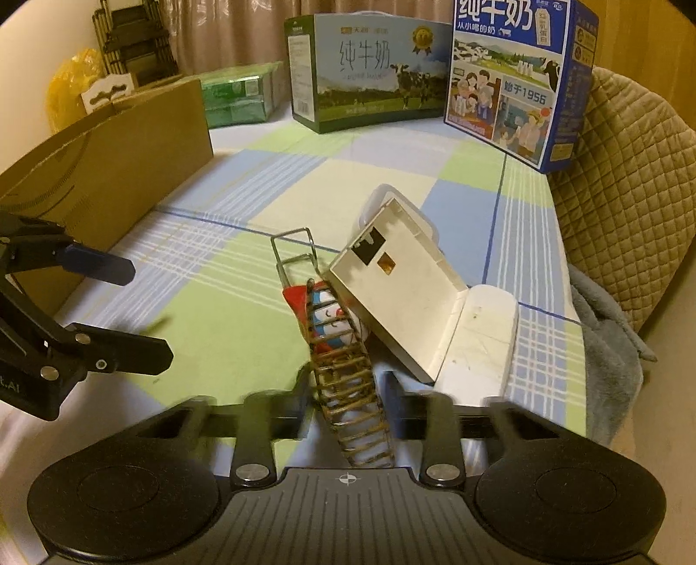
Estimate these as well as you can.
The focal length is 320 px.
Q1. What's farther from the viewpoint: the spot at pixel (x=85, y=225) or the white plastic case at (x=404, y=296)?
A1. spot at pixel (x=85, y=225)

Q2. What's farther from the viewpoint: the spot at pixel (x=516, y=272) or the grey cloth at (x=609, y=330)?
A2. grey cloth at (x=609, y=330)

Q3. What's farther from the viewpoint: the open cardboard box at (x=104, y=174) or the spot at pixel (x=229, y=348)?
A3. open cardboard box at (x=104, y=174)

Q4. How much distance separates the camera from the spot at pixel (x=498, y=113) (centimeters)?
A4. 40.8

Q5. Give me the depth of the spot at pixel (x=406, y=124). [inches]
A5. 19.9

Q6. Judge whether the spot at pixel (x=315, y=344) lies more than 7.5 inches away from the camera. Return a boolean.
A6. false

